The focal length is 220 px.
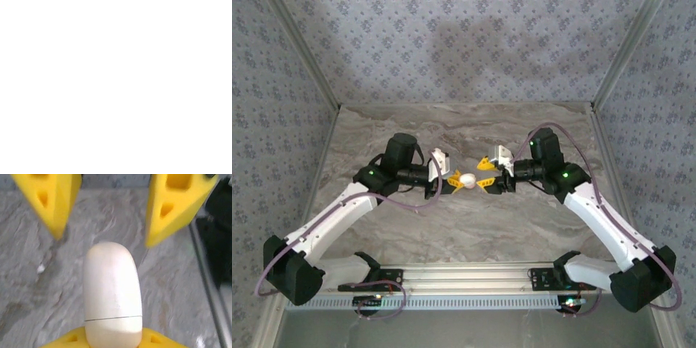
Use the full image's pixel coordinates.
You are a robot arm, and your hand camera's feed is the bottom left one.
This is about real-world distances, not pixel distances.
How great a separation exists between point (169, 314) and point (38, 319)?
231 millimetres

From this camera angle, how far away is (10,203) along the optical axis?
2.039 feet

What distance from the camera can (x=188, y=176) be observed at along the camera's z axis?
0.097 m

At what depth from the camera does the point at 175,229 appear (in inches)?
4.09

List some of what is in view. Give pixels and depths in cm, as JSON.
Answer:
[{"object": "case", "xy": [112, 305], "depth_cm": 6.8}]

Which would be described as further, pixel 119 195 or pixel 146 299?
pixel 119 195

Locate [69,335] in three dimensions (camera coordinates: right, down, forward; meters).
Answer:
(-0.017, 0.027, 0.080)

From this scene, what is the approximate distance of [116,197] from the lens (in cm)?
62.5

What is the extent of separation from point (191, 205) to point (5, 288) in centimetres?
42.5

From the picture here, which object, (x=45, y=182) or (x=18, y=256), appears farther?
(x=18, y=256)

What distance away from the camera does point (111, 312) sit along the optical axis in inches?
2.65

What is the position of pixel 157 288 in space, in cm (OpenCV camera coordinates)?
(7.8, 5.3, 41.9)

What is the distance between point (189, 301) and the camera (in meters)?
0.400

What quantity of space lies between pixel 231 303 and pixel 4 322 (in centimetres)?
40.6

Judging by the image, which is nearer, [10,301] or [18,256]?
[10,301]

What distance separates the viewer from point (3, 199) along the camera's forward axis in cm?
63.3

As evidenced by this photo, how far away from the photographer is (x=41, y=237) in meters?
0.523

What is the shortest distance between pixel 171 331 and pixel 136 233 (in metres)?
0.246
